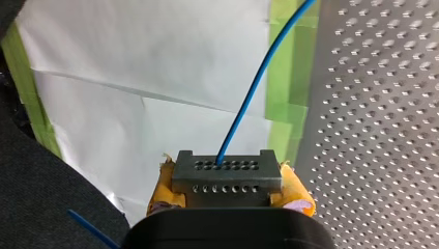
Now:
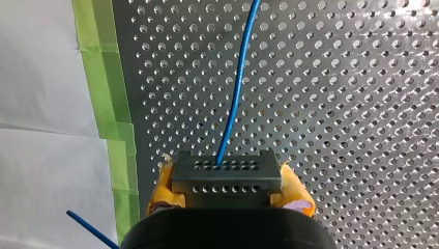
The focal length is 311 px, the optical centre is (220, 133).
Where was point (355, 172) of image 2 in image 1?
out of view
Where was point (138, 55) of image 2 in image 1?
[338, 32]
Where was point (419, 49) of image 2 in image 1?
out of view
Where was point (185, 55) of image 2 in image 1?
[399, 35]
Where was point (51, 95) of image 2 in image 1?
[220, 70]
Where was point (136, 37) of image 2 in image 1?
[343, 11]
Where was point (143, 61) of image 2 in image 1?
[342, 39]
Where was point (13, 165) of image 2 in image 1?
[160, 135]
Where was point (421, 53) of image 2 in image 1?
out of view
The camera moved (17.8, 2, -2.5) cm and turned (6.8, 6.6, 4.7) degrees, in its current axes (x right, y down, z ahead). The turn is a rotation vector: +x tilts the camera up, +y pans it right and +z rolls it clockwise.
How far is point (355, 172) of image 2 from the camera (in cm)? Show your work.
In image 1: out of view, so can't triangulate
Depth ≈ 39.9 cm
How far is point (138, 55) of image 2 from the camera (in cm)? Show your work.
In image 1: (338, 32)
Lens distortion: small
Without the rotation = (338, 32) rotated by (-6.8, -6.6, -4.7) degrees = (289, 67)
Shift in x = 289 - 138 = 151 px
Pixels from centre = 289 - 220 = 69 px
Depth = (focal length · move right - pixels from centre · move ahead) / shift = (311 · 17.8 - 69 · (-2.5)) / 151 = (5535.8 - (-172.5)) / 151 = 5708.3 / 151 = 37.8 cm
